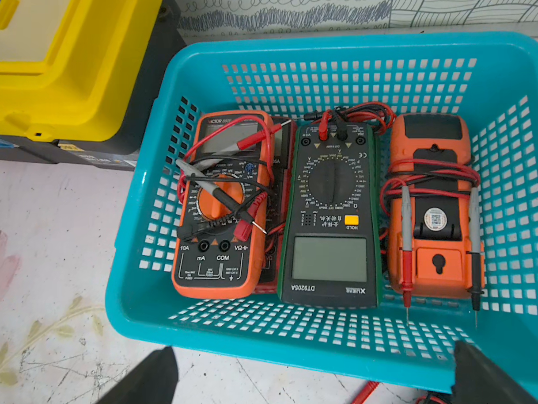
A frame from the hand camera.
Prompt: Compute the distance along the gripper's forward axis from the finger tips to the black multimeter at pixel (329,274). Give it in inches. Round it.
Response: Still 5 in.

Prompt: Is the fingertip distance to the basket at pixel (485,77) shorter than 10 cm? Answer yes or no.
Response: No.

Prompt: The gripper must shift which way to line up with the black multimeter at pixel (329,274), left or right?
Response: Right, as far as I can tell.

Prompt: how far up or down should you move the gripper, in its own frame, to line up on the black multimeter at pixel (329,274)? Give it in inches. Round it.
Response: It's 3 in down.

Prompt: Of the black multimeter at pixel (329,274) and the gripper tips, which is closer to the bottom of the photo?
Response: The gripper tips are nearer the bottom of the photo than the black multimeter at pixel (329,274).

